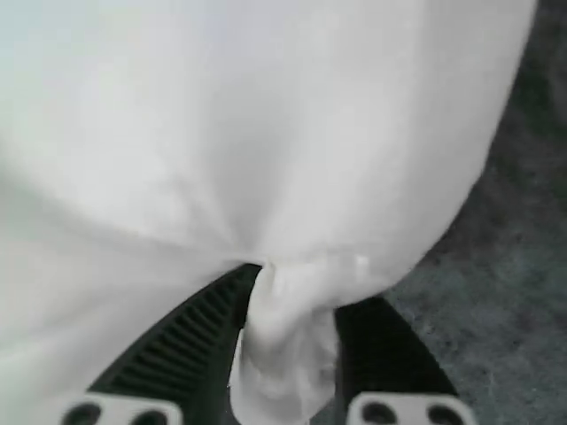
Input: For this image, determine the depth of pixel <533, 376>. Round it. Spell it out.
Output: fourteen centimetres
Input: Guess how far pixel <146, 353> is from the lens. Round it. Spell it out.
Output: nine centimetres
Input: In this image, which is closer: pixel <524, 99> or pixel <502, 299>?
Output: pixel <524, 99>
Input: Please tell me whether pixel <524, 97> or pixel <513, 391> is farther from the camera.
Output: pixel <513, 391>
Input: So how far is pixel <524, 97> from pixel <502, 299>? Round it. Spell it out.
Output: six centimetres
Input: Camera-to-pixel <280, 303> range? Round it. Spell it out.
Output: twelve centimetres
